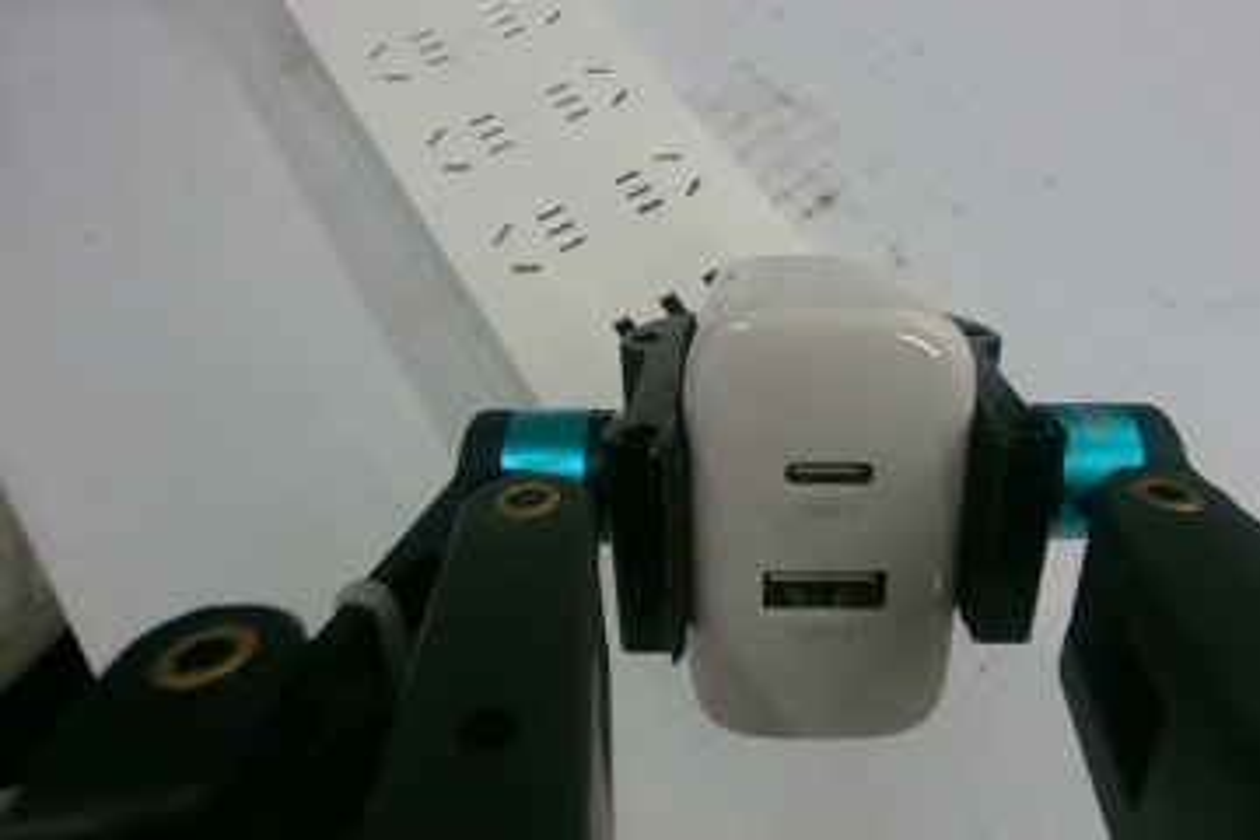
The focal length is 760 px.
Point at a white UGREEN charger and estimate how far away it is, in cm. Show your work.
Location: (827, 369)
Edges: (691, 497), (960, 497)
Span in the image = 960 - 691 = 269 px
Actual span ≈ 3.3 cm
Distance = focal length × actual span / span in the image = 760 × 3.3 / 269 = 9.3 cm
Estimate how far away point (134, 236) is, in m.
0.234
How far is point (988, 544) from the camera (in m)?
0.087
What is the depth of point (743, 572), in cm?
9.4
